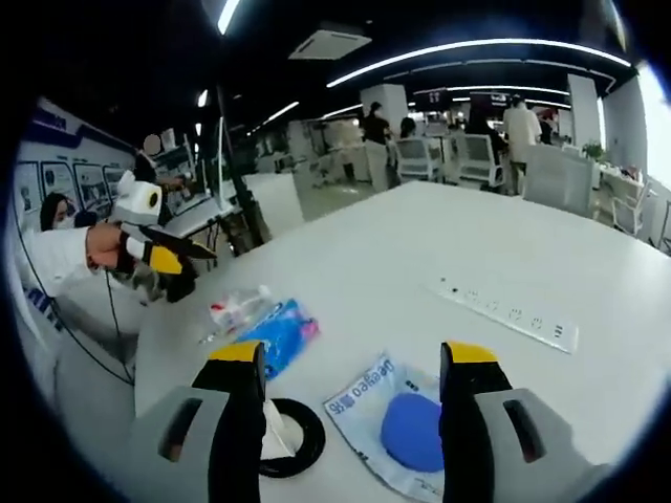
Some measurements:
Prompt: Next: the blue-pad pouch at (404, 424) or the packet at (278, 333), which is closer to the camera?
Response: the blue-pad pouch

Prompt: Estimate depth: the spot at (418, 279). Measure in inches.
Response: 15.0 inches

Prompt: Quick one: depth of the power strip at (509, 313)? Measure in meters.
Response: 0.258 meters

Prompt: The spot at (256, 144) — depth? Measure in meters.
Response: 4.294 meters

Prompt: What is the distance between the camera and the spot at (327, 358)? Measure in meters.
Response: 0.267 meters

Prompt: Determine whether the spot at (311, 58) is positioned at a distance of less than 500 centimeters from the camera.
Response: yes

